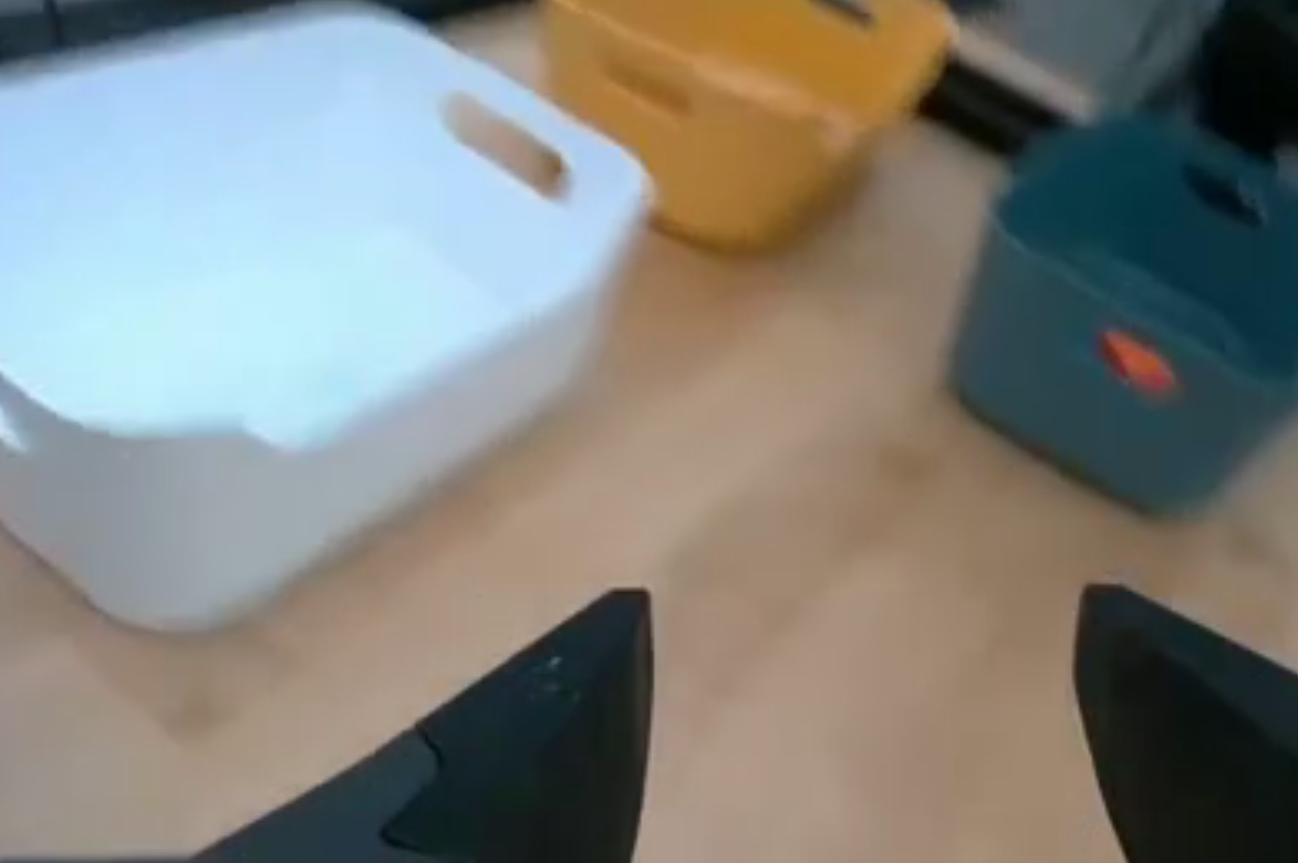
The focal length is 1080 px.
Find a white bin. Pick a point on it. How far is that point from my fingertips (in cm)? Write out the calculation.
Where the fingertips would meet: at (855, 650), depth ~ 11.0 cm
White bin: at (220, 300), depth ~ 36.4 cm
Forward = object depth - fingertip depth = 36.4 - 11.0 = 25.4 cm
Right of the fingertips ~ -19.2 cm
Down from the fingertips ~ -7.4 cm
Distance = sqrt(forward**2 + right**2 + down**2) = sqrt(25.4**2 + (-19.2)**2 + (-7.4)**2) = 32.7 cm
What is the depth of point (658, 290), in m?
0.452
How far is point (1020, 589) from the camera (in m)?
0.387
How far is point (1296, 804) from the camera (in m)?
0.069
